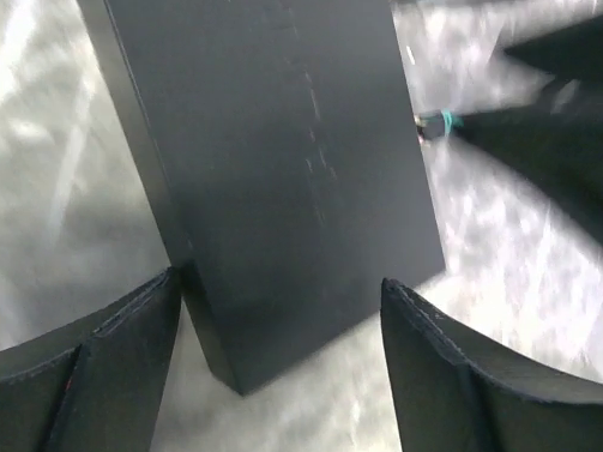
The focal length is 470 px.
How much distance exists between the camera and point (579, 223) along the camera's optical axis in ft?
0.50

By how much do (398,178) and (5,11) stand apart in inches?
5.18

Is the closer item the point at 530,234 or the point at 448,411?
the point at 448,411

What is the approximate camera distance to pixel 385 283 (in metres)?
0.16

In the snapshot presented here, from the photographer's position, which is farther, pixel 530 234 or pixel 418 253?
pixel 530 234

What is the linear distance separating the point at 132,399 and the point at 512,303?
224mm

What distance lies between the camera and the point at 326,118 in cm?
15.4

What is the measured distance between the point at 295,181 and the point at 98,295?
6.9 cm

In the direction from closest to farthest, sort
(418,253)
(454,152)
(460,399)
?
(460,399) → (418,253) → (454,152)

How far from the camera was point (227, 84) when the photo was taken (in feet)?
0.44

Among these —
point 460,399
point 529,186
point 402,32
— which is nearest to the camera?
point 460,399

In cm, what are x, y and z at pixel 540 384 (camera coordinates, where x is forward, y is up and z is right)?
(6.9, -2.3, 3.5)

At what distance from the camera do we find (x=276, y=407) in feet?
0.59

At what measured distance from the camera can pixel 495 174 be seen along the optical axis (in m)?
0.25

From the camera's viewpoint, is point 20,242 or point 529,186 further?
point 529,186

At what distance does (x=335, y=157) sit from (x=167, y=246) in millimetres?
62

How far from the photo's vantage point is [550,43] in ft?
0.51

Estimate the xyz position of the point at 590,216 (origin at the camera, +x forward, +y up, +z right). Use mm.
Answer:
(149, 3, 92)

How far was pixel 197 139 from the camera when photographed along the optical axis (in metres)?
0.13

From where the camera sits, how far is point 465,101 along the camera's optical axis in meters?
0.23

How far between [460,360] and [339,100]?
101 mm

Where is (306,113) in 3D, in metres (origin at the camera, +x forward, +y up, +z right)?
(0.150, 0.036, 0.002)

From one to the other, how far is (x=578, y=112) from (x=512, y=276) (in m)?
0.15
